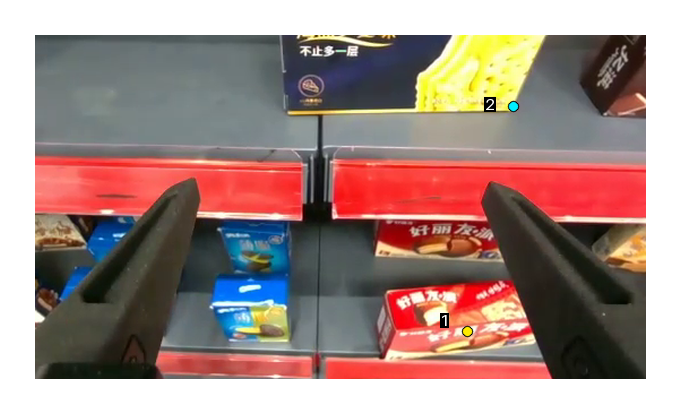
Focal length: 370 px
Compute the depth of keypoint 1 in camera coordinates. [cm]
Approximately 52.7 centimetres.

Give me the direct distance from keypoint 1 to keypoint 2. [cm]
Approximately 35.0 centimetres.

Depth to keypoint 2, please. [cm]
Approximately 28.1 centimetres.

